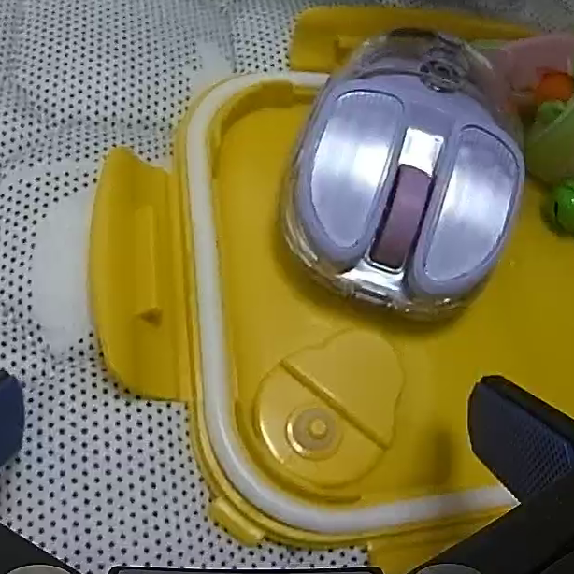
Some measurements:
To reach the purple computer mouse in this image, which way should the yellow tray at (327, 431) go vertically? up
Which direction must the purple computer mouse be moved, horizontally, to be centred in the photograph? left
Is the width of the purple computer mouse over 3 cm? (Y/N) Y
